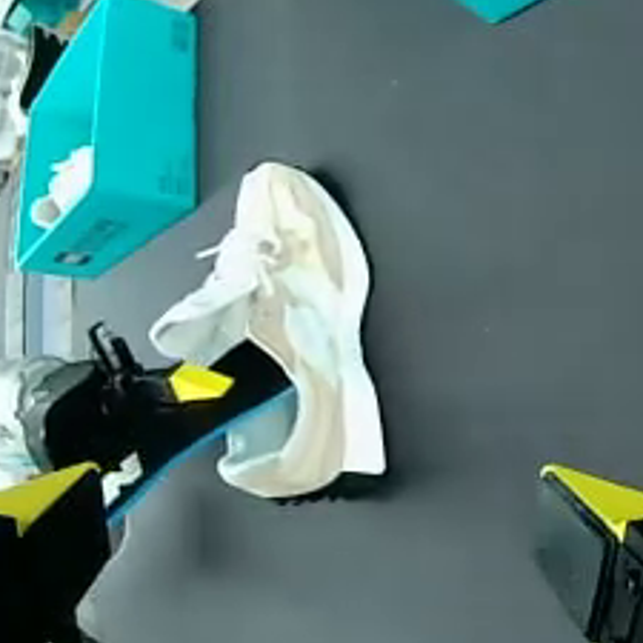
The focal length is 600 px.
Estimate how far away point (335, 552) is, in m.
0.476
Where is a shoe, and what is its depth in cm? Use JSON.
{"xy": [287, 290], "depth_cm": 45.3}
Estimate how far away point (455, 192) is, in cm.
43.0
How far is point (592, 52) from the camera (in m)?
0.354
